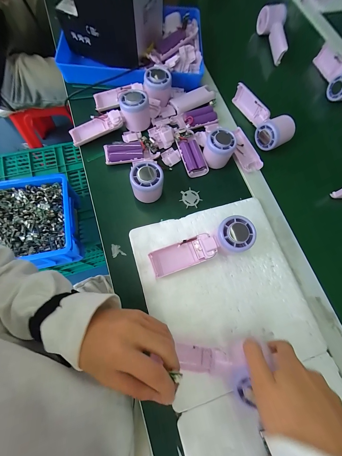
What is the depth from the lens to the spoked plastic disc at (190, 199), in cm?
37.3
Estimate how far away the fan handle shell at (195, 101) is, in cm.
43.7
